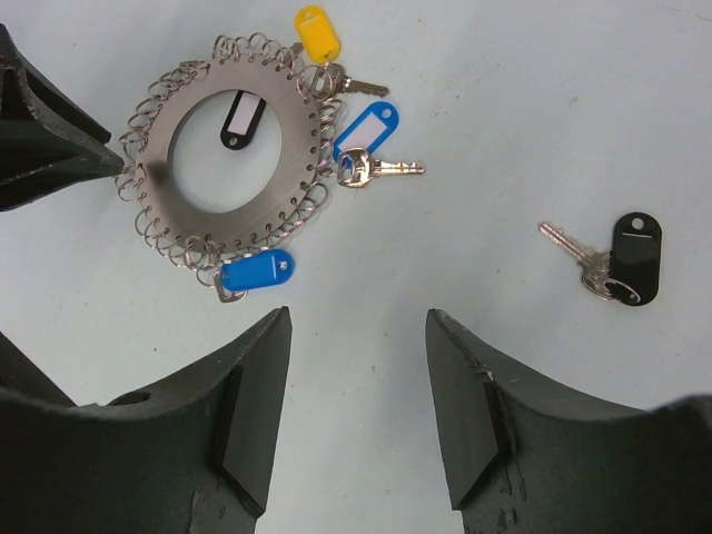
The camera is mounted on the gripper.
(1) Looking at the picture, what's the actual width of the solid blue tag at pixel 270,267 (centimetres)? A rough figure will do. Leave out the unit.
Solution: 2
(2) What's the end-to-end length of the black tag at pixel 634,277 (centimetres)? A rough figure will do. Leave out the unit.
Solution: 5
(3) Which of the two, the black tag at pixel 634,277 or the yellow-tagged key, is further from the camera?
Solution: yellow-tagged key
